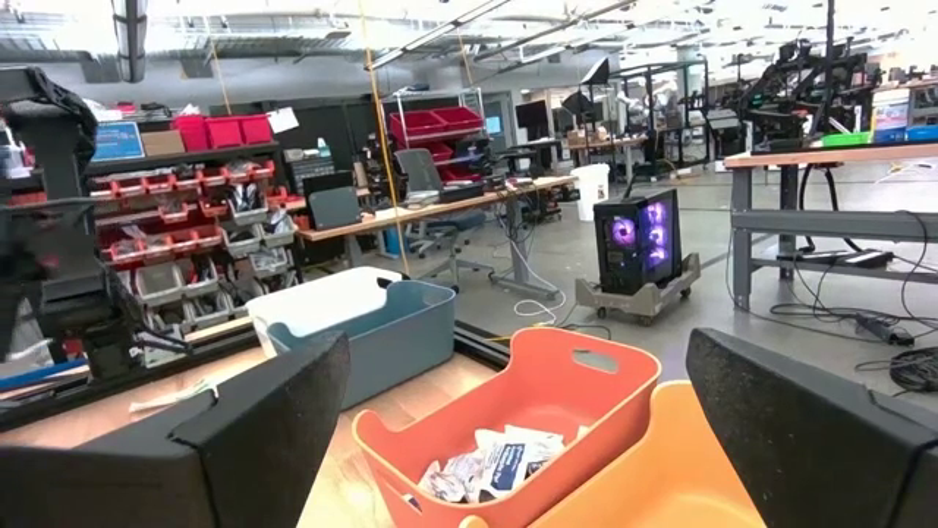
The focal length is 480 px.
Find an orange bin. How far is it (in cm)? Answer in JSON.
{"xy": [551, 395], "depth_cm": 43.8}
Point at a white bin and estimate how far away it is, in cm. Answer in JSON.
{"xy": [330, 299], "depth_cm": 69.3}
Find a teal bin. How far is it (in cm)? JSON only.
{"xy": [402, 335], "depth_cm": 52.3}
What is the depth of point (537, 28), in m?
4.819
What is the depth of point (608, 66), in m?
4.872
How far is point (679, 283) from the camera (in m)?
2.598
